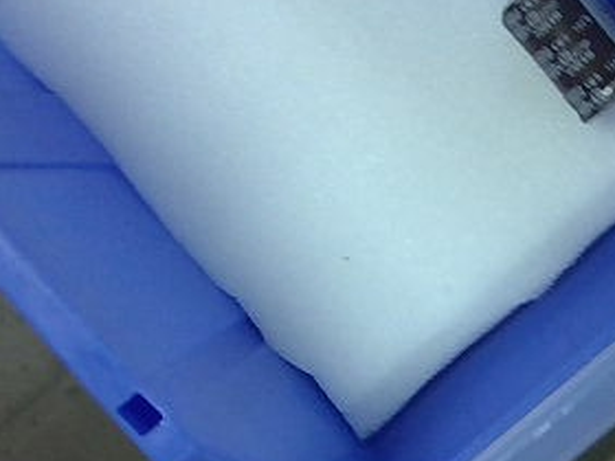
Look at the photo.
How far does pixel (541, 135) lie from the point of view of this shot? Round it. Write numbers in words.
thirty-six centimetres
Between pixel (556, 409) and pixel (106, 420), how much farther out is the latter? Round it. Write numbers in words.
nine centimetres
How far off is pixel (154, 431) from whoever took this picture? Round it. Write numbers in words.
twenty-seven centimetres
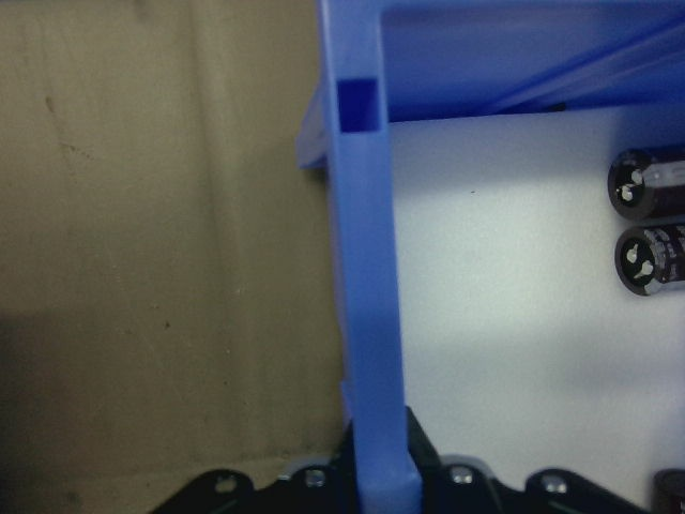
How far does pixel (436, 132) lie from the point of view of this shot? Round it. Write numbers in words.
twenty-one centimetres
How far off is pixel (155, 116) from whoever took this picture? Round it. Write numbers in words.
twenty-three centimetres
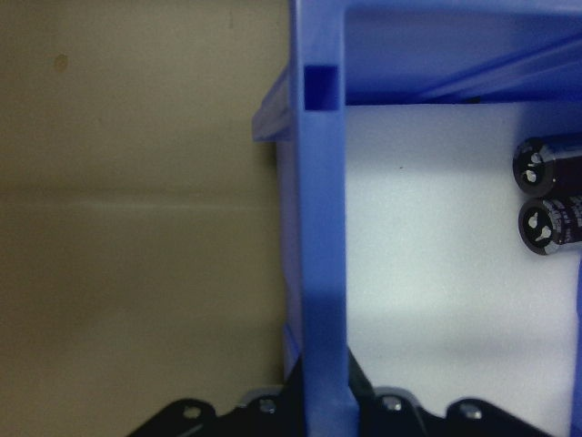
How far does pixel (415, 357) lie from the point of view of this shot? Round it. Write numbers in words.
twenty-four centimetres
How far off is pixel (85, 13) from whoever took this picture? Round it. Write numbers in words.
twenty-four centimetres
